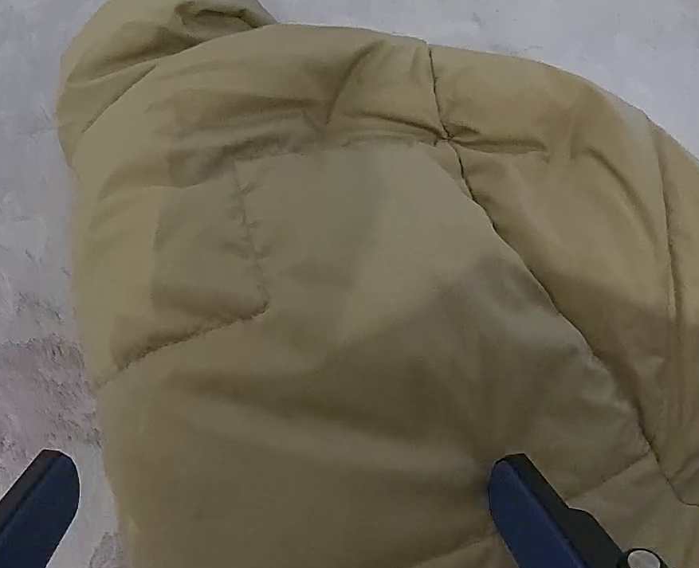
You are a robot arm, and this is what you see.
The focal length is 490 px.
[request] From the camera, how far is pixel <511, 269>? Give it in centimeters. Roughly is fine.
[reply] 14 centimeters
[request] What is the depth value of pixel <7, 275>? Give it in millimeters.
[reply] 209 millimeters
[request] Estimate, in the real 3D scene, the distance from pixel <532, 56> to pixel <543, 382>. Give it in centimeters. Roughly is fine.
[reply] 27 centimeters
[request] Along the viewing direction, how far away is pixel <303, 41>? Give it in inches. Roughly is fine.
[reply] 6 inches
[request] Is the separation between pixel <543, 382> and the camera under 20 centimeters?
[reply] yep
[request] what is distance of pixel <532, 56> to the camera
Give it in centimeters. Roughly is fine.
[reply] 31 centimeters
